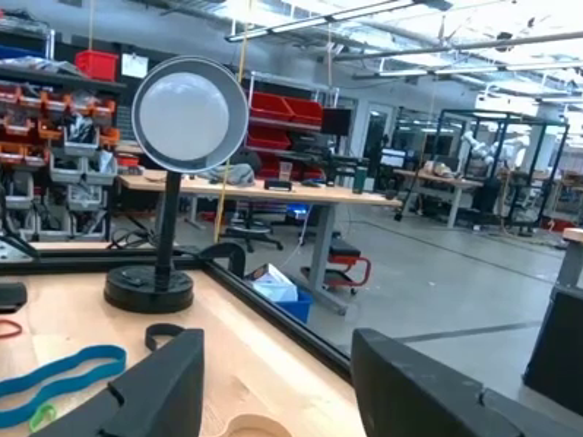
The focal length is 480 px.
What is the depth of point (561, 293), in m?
2.184
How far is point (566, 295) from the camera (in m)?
2.159
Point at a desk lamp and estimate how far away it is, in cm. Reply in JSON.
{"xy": [190, 104], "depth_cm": 49.6}
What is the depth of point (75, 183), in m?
2.197
